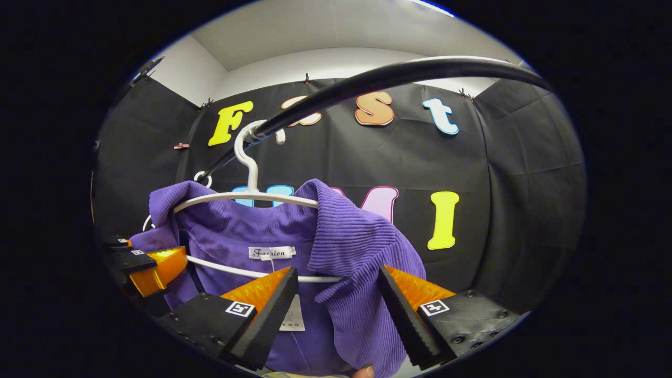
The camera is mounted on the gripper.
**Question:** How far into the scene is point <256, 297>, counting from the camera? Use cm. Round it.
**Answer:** Approximately 8 cm

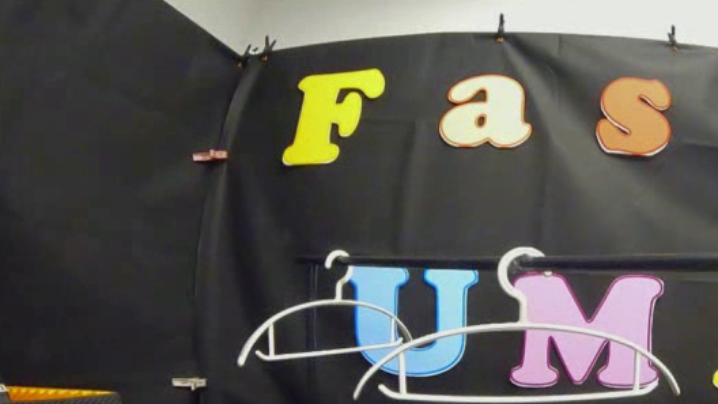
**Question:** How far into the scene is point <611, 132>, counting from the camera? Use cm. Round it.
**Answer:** Approximately 91 cm

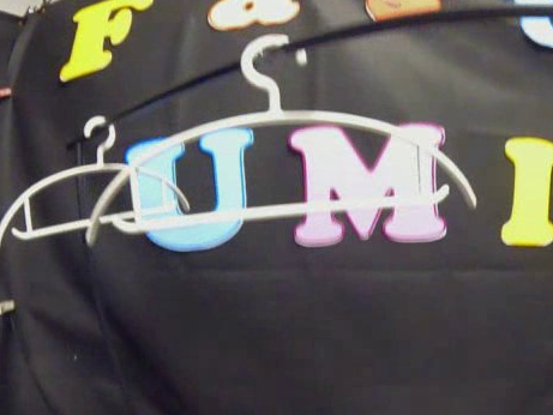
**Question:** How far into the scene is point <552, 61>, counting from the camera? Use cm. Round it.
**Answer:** Approximately 77 cm

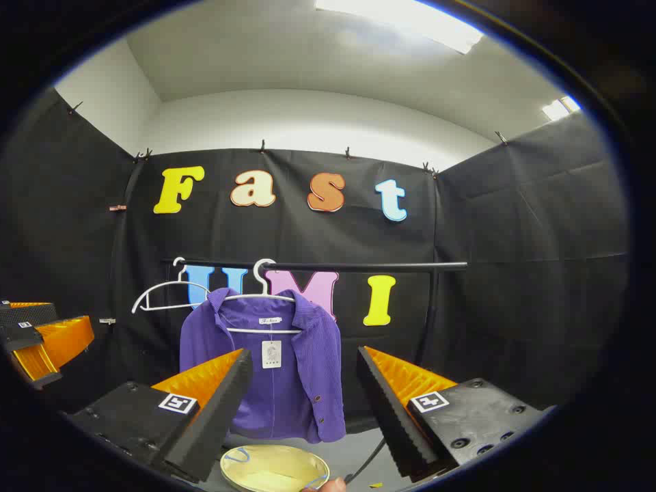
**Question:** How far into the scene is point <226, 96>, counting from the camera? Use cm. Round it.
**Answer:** Approximately 137 cm

